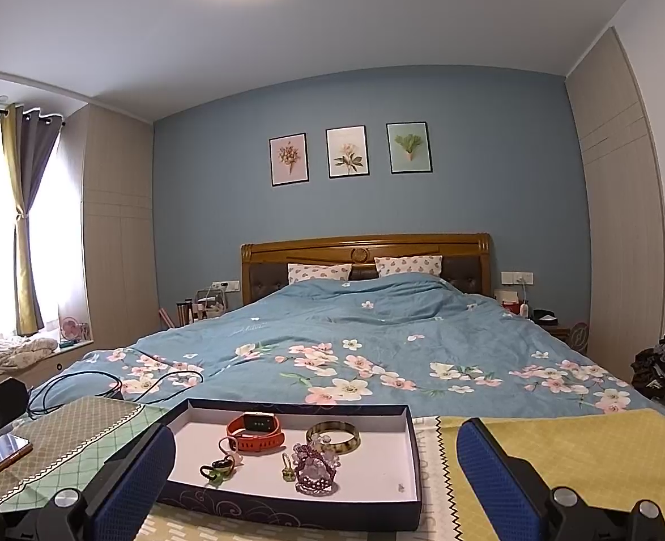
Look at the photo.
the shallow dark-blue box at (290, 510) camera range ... 22 centimetres
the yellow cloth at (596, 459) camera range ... 25 centimetres
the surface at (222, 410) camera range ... 42 centimetres
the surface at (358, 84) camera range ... 248 centimetres
